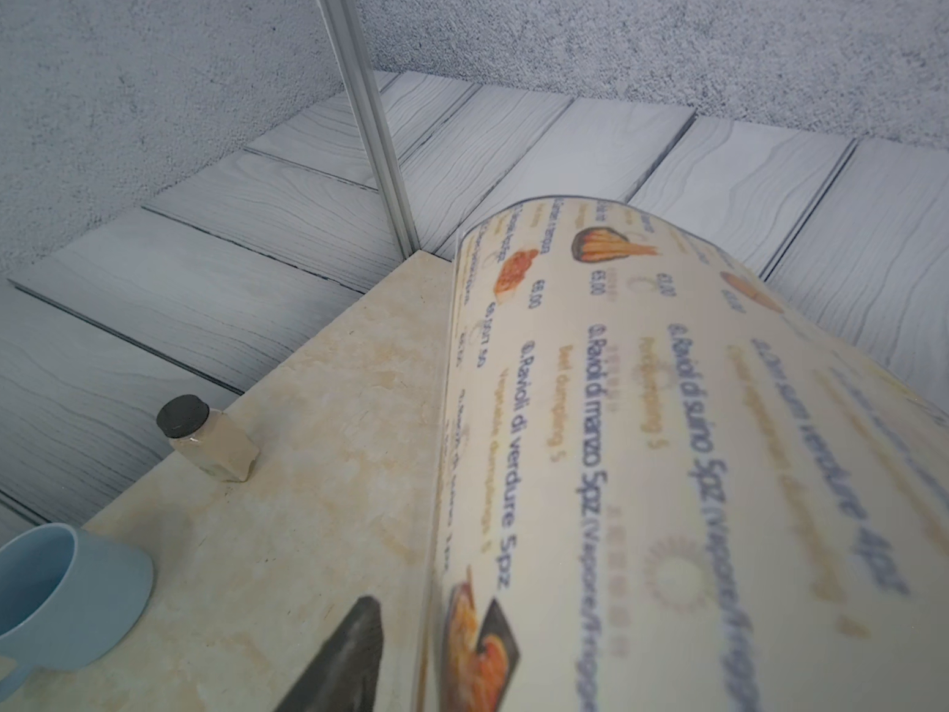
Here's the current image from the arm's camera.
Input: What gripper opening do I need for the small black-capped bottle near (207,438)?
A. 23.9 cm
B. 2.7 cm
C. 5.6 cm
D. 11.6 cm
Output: C. 5.6 cm
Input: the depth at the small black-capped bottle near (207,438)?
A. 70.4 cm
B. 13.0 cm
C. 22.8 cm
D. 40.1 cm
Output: D. 40.1 cm
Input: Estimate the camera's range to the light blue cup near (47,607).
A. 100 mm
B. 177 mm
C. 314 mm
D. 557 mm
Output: C. 314 mm
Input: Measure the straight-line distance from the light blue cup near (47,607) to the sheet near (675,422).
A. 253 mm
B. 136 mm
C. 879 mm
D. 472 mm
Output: D. 472 mm
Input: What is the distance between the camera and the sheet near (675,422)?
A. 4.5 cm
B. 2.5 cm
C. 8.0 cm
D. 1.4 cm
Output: C. 8.0 cm
